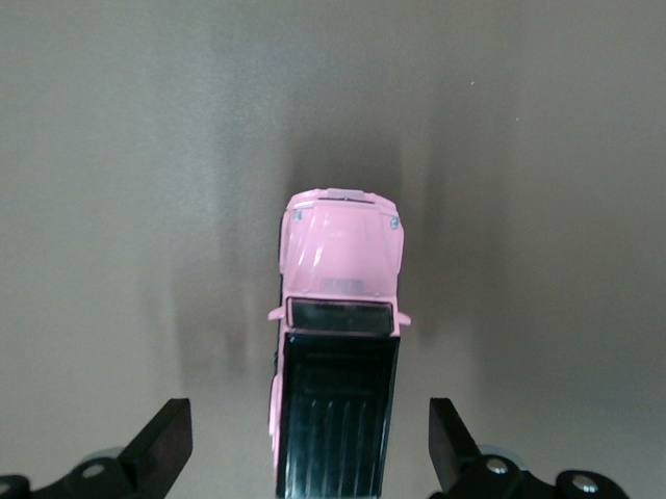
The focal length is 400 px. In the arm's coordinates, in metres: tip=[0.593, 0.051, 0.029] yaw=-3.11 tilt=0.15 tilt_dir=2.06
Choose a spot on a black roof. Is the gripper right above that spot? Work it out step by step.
Black roof: pixel (335, 353)
Where the gripper would land: (310, 406)
Offset right in the image ≈ 0.009 m
Offset up in the image ≈ 0.033 m
Image right, in the arm's axes = (cos(yaw), sin(yaw)) = (cos(-3.11), sin(-3.11)) = (-1.000, -0.032)
Image up, in the arm's axes = (-sin(yaw), cos(yaw)) = (0.032, -1.000)
Move = offset right × image right + offset up × image up = 0.009 × (-1.000, -0.032) + 0.033 × (0.032, -1.000) = (-0.008, -0.033) m
Target = tip + move = (0.593, 0.051) + (-0.008, -0.033) = (0.585, 0.018) m
Distance to move = √((-0.008)² + (-0.033)²) = 0.034 m
Lined up (within 0.02 m)? 0.034 ≥ 0.02, so no
